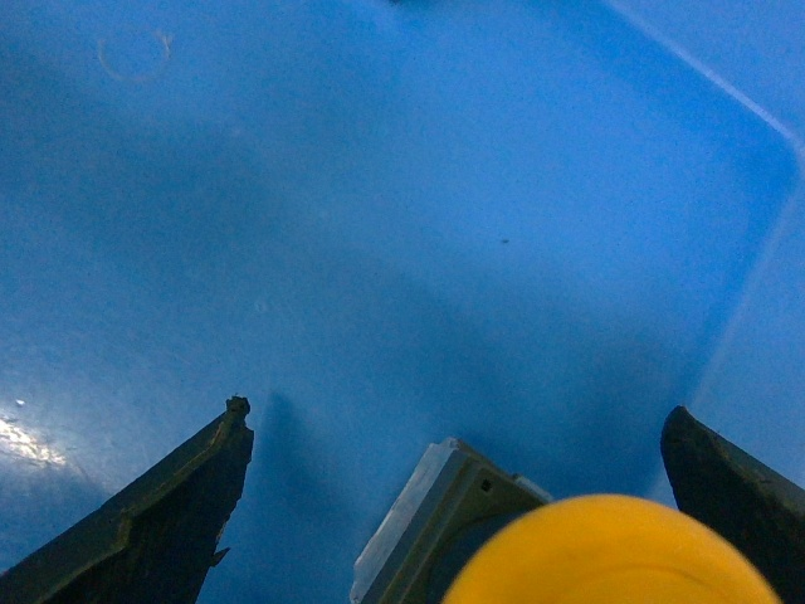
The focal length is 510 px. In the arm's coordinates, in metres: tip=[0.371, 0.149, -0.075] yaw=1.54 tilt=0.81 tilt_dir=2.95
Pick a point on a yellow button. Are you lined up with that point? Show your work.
Yellow button: at (604, 554)
Where the gripper would land if lowered vertically: (438, 429)
Offset right in the picture ≈ 0.009 m
Offset up in the picture ≈ -0.017 m
Picture right, in the arm's axes = (cos(yaw), sin(yaw)) = (cos(1.54), sin(1.54)) = (0.031, 1.000)
Picture up, in the arm's axes = (-sin(yaw), cos(yaw)) = (-1.000, 0.031)
Move = offset right · picture right + offset up · picture up = 0.009 · (0.031, 1.000) + (-0.017) · (-1.000, 0.031) = (0.017, 0.008) m
Target = tip + move = (0.371, 0.149) + (0.017, 0.008) = (0.388, 0.157) m
Length of the move = √(0.017² + 0.008²) = 0.019 m
Lined up (within 0.02 m)? 0.019 < 0.02, so yes
